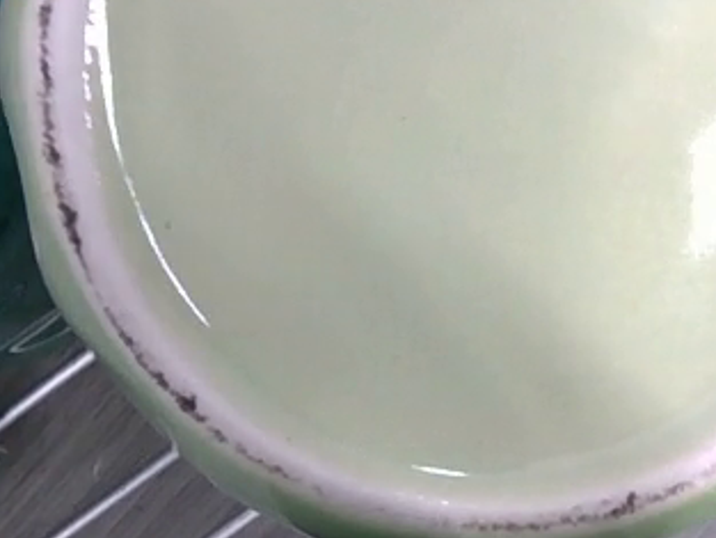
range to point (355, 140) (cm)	8
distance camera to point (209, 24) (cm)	8
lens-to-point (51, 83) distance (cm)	8
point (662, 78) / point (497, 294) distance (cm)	2
